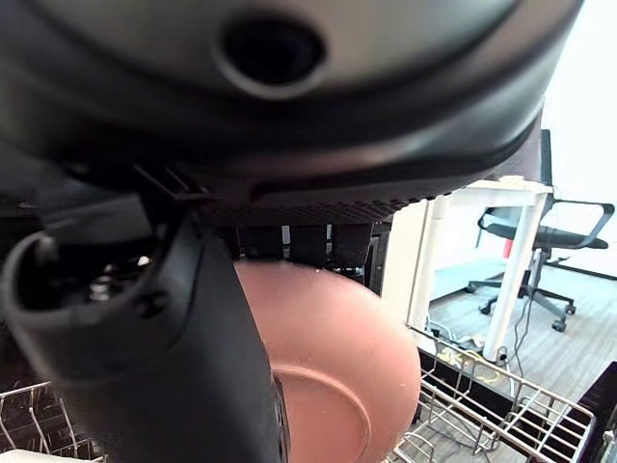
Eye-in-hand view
**depth of the point at x=85, y=242
Answer in a sentence.**
The distance from the camera to the point at x=85, y=242 is 52 millimetres.

**depth of the point at x=167, y=269
Answer in a sentence.**
The distance from the camera to the point at x=167, y=269 is 51 millimetres.

**depth of the point at x=400, y=177
Answer in a sentence.**
The distance from the camera to the point at x=400, y=177 is 64 millimetres.

**depth of the point at x=284, y=296
Answer in a sentence.**
The distance from the camera to the point at x=284, y=296 is 112 millimetres.

**depth of the point at x=238, y=264
Answer in a sentence.**
The distance from the camera to the point at x=238, y=264 is 112 millimetres.

**depth of the point at x=328, y=389
Answer in a sentence.**
The distance from the camera to the point at x=328, y=389 is 116 millimetres.

**Depth reading at the point at x=379, y=400? Answer in a sentence.**
The point at x=379, y=400 lies at roughly 126 millimetres from the camera.

